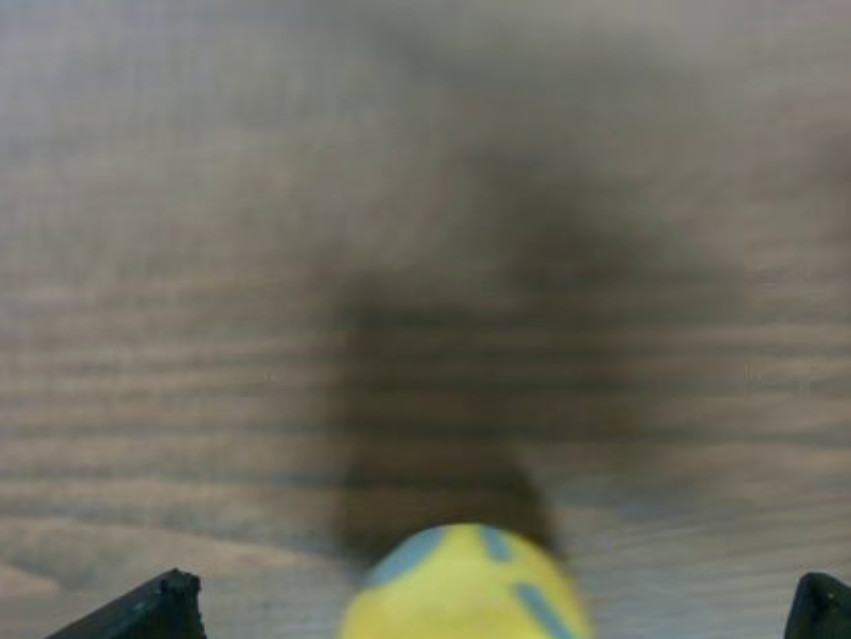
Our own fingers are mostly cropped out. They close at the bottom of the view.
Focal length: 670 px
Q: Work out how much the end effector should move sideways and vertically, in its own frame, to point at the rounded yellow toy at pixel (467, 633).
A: The gripper should go 0.2 centimeters to the left and 2.4 centimeters down.
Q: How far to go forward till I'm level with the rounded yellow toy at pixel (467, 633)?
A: About 1.8 centimeters along the axis.
